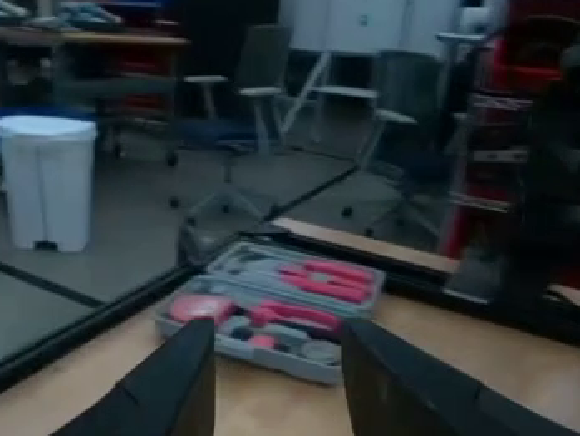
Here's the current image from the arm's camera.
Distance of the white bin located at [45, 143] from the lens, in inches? approximately 96.2 in
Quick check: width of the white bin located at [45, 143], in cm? approximately 39.7 cm
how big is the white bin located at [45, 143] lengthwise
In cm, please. approximately 61.4 cm
